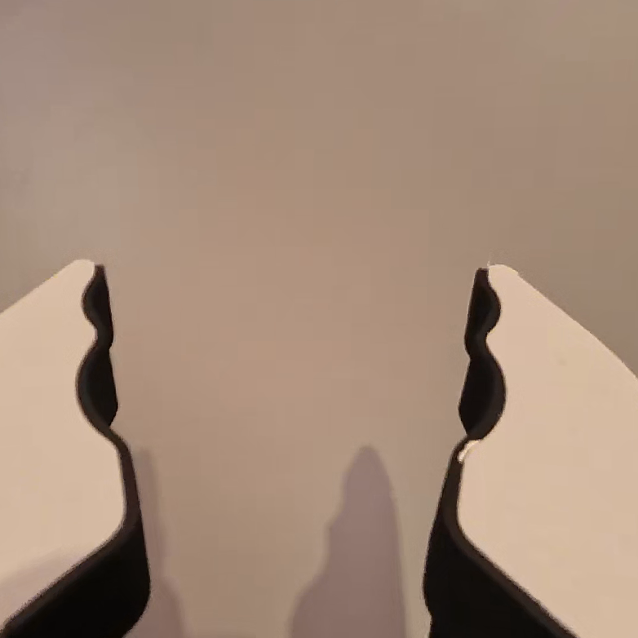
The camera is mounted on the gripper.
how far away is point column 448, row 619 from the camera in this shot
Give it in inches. ~3.0 in
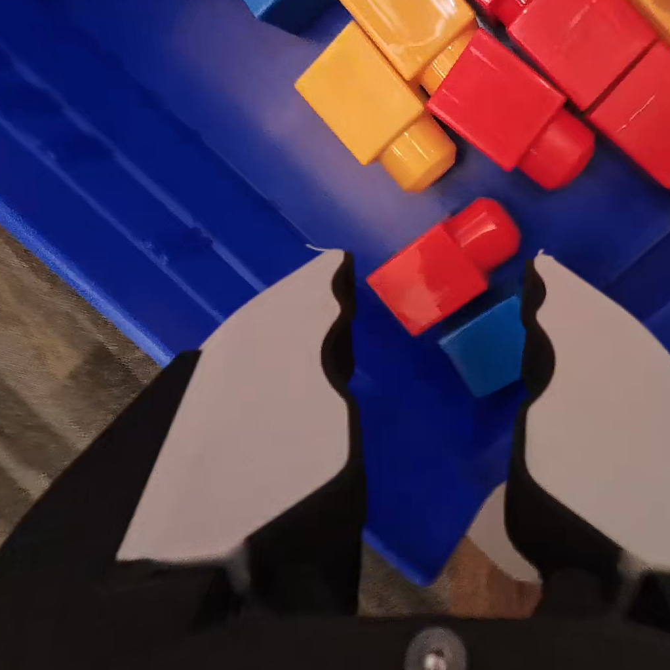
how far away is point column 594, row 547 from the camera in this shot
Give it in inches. ~2.4 in
